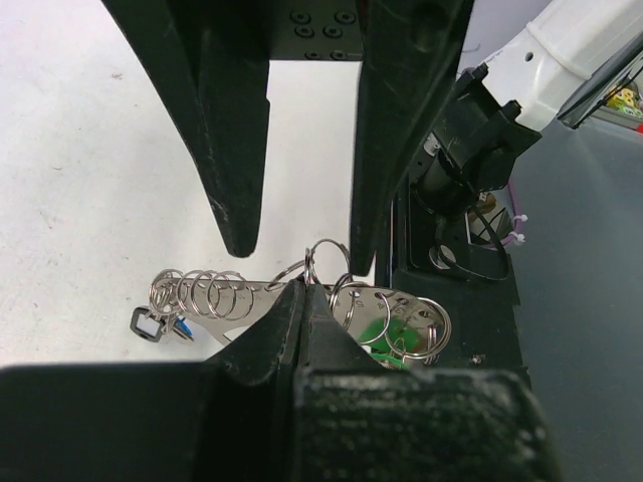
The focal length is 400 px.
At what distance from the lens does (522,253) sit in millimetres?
455

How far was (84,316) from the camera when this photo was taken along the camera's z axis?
0.985ft

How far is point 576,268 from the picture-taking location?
463 millimetres

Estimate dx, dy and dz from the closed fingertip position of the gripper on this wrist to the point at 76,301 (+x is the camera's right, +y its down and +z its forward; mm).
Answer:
(-184, 27, 155)

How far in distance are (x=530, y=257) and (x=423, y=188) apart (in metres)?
0.154

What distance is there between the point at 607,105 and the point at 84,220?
2.877ft

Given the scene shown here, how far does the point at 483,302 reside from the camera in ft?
1.313

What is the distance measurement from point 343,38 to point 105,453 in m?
0.139

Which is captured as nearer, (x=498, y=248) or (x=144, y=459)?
(x=144, y=459)

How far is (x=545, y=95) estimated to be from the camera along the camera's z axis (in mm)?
304

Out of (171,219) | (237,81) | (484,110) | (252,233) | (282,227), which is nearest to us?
(237,81)

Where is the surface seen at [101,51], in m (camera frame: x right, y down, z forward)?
(-0.254, -0.227, 0.457)

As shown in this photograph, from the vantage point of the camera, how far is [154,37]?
0.321 feet

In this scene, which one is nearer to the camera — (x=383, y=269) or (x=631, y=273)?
(x=383, y=269)

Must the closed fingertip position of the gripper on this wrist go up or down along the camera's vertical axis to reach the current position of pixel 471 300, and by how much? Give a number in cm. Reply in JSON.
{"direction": "down", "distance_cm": 3.9}

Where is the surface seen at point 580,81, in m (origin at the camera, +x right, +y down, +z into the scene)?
(0.201, -0.126, 0.301)

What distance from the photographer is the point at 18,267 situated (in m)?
0.307

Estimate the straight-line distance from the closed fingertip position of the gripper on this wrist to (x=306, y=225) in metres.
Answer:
0.253

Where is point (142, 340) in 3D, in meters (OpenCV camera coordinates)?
(-0.136, 0.073, 0.301)

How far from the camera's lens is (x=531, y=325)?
1.318ft

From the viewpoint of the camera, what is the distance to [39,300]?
298mm

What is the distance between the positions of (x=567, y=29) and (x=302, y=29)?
0.828 feet

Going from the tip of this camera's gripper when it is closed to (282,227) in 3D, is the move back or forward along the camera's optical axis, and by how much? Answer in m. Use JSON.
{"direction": "forward", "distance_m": 0.241}

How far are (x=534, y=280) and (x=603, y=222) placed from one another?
0.590 ft

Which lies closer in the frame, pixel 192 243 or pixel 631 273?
pixel 192 243

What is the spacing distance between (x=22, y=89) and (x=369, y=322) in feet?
1.472

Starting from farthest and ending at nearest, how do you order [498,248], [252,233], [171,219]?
1. [498,248]
2. [171,219]
3. [252,233]
